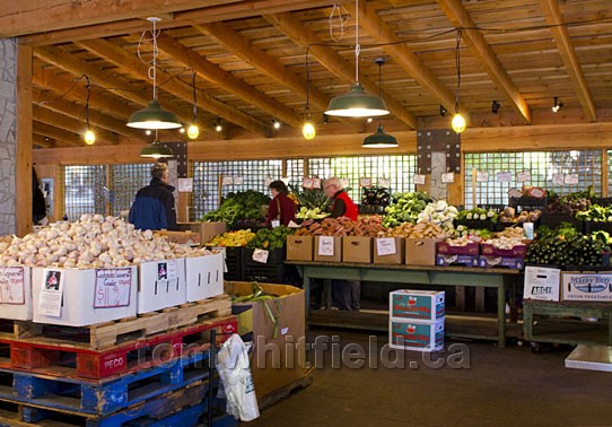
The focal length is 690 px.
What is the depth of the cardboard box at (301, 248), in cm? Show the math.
Edges: (286, 248), (313, 248)
Real size ≈ 31.3 cm
Size in pixels = 313 − 286 = 27 px
Depth = focal length × real size / size in pixels = 690 × 31.3 / 27 = 799.9 cm
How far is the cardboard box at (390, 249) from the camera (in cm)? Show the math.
Edges: (373, 251), (404, 251)
Real size ≈ 33.6 cm
Size in pixels = 404 − 373 = 31 px
Depth = focal length × real size / size in pixels = 690 × 33.6 / 31 = 747.9 cm
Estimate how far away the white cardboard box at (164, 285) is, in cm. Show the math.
Edges: (160, 260), (160, 310)
Real size ≈ 29.4 cm
Size in pixels = 310 − 260 = 50 px
Depth = focal length × real size / size in pixels = 690 × 29.4 / 50 = 405.7 cm
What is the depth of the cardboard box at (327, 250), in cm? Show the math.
Edges: (313, 248), (341, 248)
Real size ≈ 31.1 cm
Size in pixels = 341 − 313 = 28 px
Depth = focal length × real size / size in pixels = 690 × 31.1 / 28 = 766.4 cm
